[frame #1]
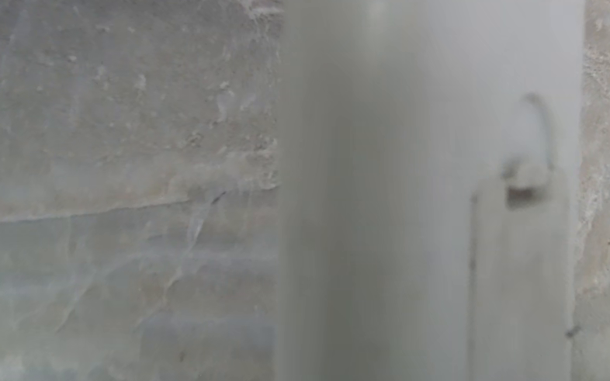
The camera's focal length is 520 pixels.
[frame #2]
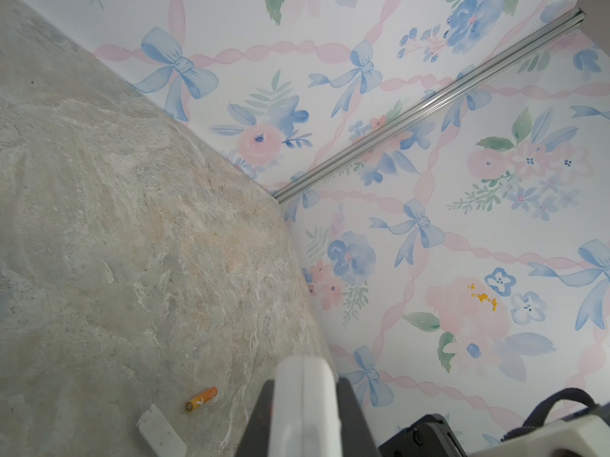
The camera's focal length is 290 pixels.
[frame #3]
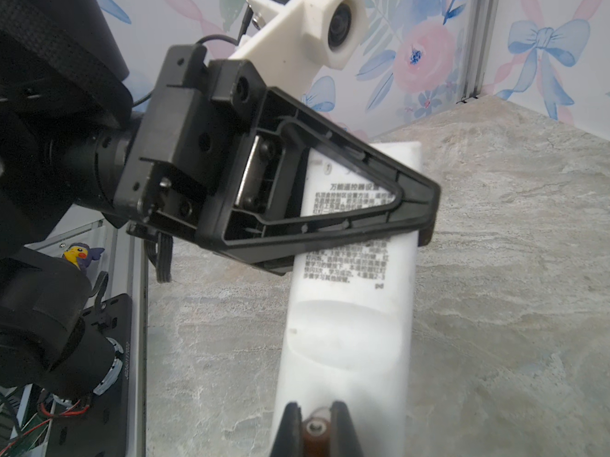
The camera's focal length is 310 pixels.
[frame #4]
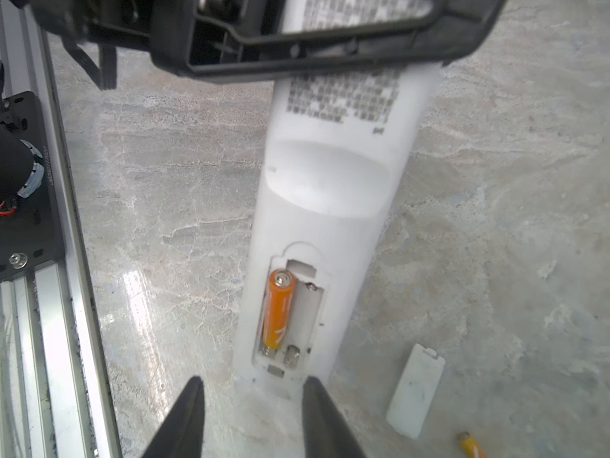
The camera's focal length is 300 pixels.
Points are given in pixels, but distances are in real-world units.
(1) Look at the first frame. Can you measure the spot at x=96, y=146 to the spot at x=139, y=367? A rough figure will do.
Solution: Approx. 5 centimeters
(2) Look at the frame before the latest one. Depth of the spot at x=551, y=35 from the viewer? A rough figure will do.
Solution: Approx. 52 centimeters
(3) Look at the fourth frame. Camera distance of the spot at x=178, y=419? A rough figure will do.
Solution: Approx. 7 centimeters
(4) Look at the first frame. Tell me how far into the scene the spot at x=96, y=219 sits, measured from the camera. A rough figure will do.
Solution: Approx. 14 centimeters
